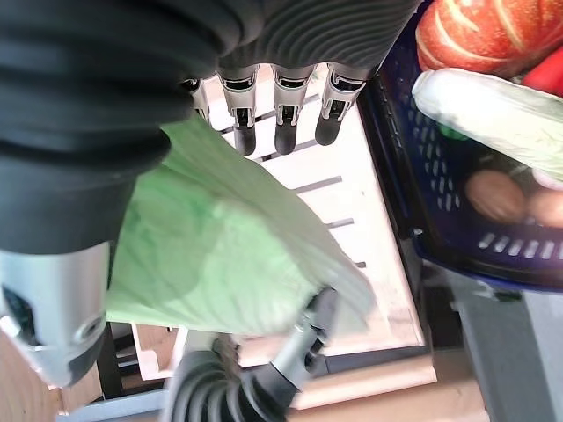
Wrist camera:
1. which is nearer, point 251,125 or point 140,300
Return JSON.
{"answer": "point 140,300"}
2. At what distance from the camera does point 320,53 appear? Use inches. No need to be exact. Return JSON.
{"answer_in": 3}
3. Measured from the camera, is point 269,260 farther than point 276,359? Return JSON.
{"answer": false}
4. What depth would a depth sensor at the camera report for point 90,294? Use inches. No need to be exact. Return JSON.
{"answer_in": 3}
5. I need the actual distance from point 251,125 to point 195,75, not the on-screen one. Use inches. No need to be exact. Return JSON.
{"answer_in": 3}
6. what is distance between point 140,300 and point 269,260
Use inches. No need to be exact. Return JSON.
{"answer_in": 2}
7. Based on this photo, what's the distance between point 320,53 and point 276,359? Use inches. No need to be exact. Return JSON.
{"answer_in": 6}
